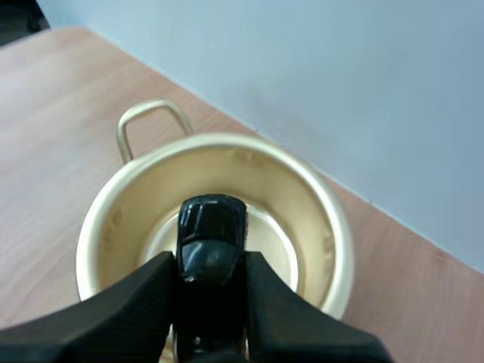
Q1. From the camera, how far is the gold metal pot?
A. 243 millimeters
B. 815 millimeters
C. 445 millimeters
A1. A.

